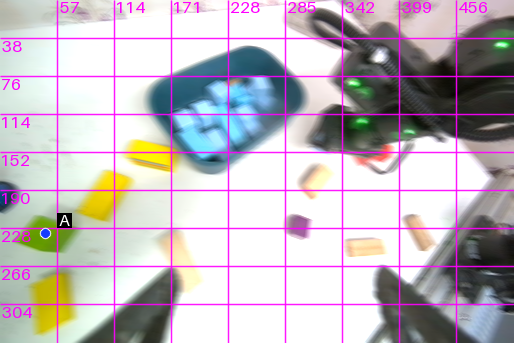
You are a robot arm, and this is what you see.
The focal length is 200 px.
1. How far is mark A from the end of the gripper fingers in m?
0.296 m
